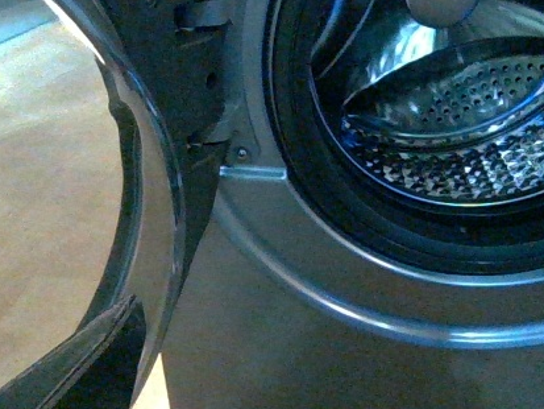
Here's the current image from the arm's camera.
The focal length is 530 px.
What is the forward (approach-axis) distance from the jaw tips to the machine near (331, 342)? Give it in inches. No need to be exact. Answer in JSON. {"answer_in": 13}
